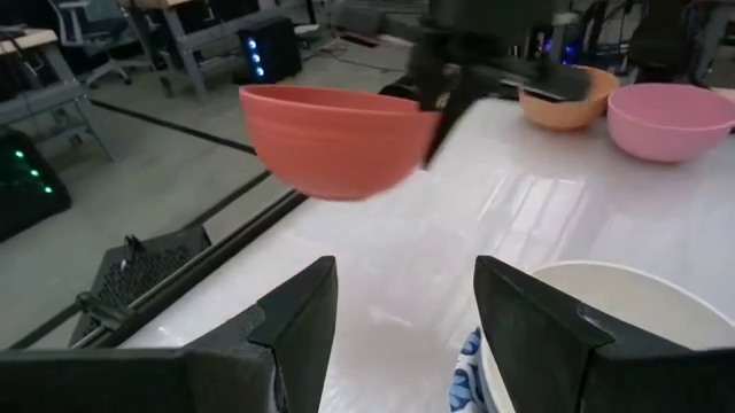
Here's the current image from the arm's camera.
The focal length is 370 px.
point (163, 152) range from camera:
229.5 cm
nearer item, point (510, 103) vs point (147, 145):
Point (510, 103)
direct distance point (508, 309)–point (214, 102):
317.6 cm
